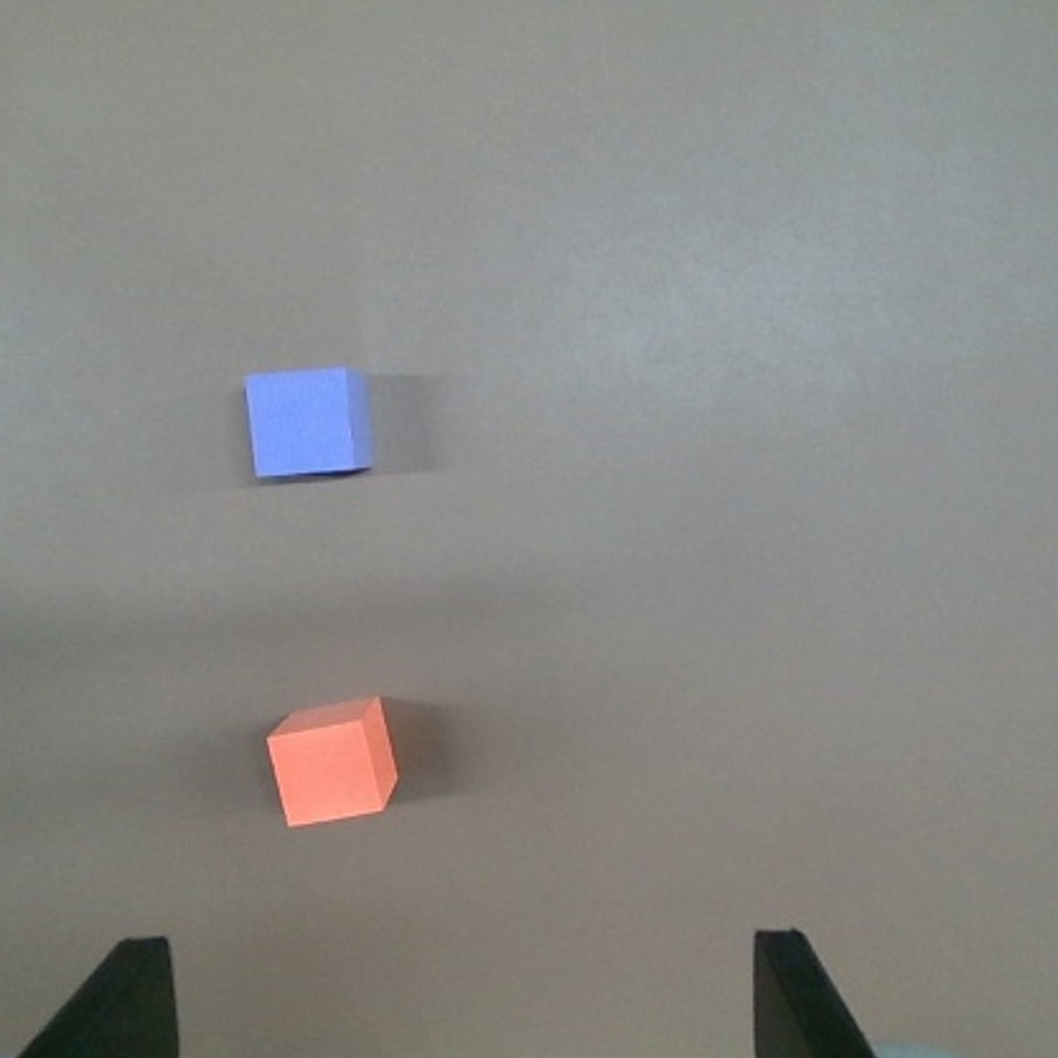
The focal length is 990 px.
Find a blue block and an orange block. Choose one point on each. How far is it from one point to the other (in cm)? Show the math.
Blue block: at (306, 415), depth ≈ 57.7 cm
Orange block: at (329, 751), depth ≈ 61.5 cm
Offset in the image plane ≈ 20.3 cm
Depth offset = 61.5 - 57.7 = 3.8 cm
Straight-line distance = √(offset in the image plane² + depth offset²) = √(20.3² + 3.8²) = 20.7 cm
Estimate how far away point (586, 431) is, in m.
0.639
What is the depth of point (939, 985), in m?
0.695
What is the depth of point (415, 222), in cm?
62.1
